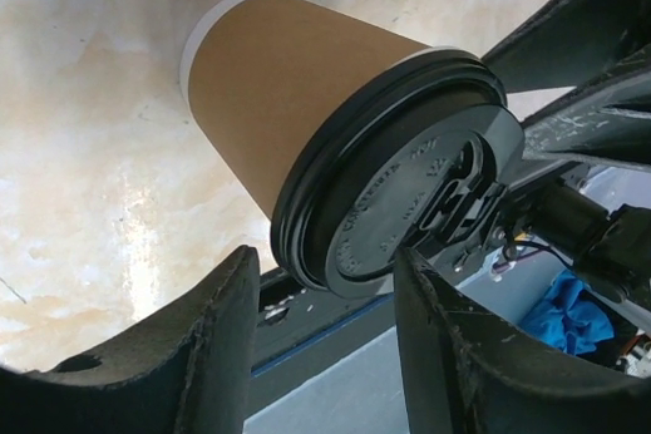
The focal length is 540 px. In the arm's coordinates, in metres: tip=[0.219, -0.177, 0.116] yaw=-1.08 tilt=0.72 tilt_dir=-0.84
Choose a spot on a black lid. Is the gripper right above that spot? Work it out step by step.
Black lid: pixel (403, 161)
Spot straight below the gripper: (314, 248)
Error right in the image ≈ 0.025 m
Error up in the image ≈ 0.023 m
Image right, in the arm's axes = (cos(yaw), sin(yaw)) = (cos(-1.08), sin(-1.08)) = (0.471, -0.882)
Image up, in the arm's axes = (-sin(yaw), cos(yaw)) = (0.882, 0.471)
Move = error right × image right + error up × image up = 0.025 × (0.471, -0.882) + 0.023 × (0.882, 0.471) = (0.032, -0.011) m
New position = tip + move = (0.219, -0.177) + (0.032, -0.011) = (0.251, -0.188) m
Distance to move = √(0.032² + (-0.011)²) = 0.034 m
Lined up (within 0.02 m)? 0.034 ≥ 0.02, so no
